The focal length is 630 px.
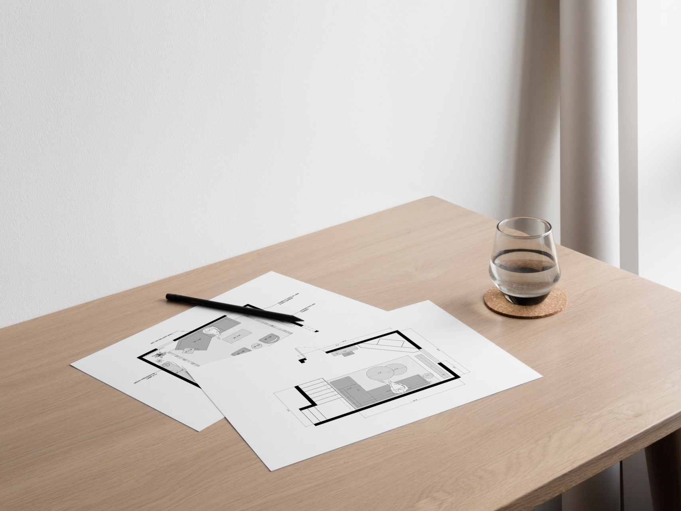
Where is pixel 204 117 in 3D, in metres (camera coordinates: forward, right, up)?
(0.99, -0.21, 0.22)

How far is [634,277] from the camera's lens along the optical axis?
3.00 feet

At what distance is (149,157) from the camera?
3.17 ft

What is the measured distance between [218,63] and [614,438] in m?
0.75

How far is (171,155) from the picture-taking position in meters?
0.98

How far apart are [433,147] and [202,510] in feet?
2.88

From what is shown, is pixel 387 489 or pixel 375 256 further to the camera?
pixel 375 256

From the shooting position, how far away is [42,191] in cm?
89

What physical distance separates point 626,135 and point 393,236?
631 mm

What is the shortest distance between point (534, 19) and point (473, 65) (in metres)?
0.18

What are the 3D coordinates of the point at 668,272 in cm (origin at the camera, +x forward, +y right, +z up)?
(154, 80, -4)

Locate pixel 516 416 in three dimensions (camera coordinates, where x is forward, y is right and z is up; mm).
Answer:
(655, 182, -167)

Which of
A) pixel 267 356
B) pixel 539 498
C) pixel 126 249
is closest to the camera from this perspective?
pixel 539 498

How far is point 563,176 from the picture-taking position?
1.32 metres

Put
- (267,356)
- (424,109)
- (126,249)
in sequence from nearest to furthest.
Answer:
(267,356) → (126,249) → (424,109)

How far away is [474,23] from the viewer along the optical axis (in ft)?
4.01

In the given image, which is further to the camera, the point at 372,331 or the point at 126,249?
the point at 126,249

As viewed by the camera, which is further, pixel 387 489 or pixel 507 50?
pixel 507 50

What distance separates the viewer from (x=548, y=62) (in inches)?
52.9

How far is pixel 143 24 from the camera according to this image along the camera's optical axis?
0.90 m

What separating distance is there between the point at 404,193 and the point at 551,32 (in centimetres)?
47

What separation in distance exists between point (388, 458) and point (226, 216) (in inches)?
22.8

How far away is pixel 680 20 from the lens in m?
1.36
